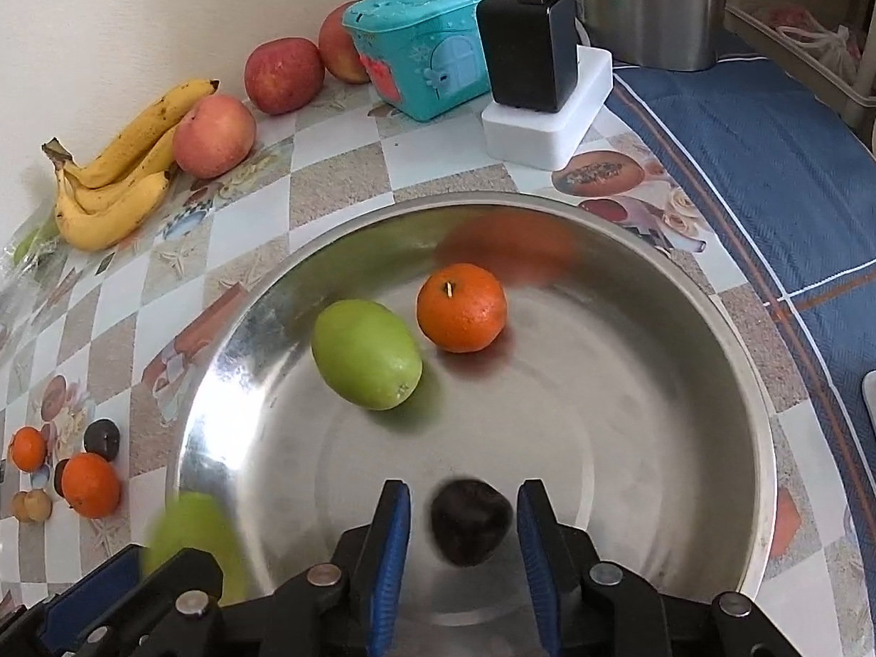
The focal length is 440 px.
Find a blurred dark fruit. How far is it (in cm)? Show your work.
Pixel: (467, 522)
Opposite edges: (431, 496), (499, 546)
Size in pixels = sqrt((499 - 431)^2 + (546 - 496)^2) = 84 px
Actual size ≈ 3.2 cm
Distance = focal length * actual size / size in pixels = 440 * 3.2 / 84 = 16.8 cm
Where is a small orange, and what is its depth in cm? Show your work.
Pixel: (462, 307)
Opposite edges: (415, 308), (507, 308)
Size in pixels = 507 - 415 = 92 px
Actual size ≈ 3.6 cm
Distance = focal length * actual size / size in pixels = 440 * 3.6 / 92 = 17.2 cm
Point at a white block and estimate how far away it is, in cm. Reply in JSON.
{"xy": [549, 134], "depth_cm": 19.8}
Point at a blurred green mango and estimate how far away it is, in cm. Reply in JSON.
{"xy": [195, 533], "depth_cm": 12.1}
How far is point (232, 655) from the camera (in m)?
0.063
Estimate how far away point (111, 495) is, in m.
0.185
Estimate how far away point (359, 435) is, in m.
0.181
